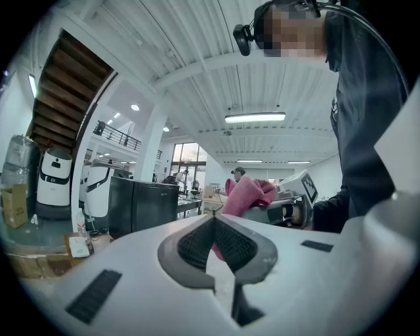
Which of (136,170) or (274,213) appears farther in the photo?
(136,170)

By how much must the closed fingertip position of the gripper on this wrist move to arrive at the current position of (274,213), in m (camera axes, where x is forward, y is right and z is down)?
(0.020, 0.088, 0.022)

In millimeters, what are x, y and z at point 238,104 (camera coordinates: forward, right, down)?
(1866, 567, -1276)

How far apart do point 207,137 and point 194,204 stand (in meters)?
2.051

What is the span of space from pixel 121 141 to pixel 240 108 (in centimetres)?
721.1

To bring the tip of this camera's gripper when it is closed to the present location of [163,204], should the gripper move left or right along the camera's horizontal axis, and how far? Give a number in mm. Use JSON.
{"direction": "left", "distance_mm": 361}

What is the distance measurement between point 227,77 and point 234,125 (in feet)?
4.667

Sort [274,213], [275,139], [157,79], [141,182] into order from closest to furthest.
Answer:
[274,213] < [141,182] < [157,79] < [275,139]

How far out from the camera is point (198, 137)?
3.138 metres

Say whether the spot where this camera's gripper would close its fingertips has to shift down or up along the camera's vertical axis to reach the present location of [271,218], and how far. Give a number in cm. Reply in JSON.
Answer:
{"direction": "down", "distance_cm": 3.0}

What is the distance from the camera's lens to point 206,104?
1.956 m

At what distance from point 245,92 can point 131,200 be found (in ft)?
7.137

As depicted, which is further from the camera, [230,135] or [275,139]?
[275,139]

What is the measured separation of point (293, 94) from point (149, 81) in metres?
2.564

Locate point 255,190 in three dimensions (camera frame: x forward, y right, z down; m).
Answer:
(0.119, 0.055, 0.032)

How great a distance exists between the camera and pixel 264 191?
13.0 cm

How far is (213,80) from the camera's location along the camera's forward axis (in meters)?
1.390

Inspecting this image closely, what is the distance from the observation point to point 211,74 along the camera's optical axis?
49.47 inches

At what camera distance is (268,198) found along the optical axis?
124 millimetres

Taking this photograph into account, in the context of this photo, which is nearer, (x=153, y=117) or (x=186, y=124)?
(x=153, y=117)

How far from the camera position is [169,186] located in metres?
0.730

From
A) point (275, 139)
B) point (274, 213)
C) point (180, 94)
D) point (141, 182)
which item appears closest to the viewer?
point (274, 213)

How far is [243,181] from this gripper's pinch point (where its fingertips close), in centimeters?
5.0

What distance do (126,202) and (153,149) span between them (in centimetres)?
123.5

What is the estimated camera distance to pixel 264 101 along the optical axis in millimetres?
1642

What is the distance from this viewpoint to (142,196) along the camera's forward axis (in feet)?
1.603

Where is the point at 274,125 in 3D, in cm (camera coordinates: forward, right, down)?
(229.4, 168.8, -107.6)
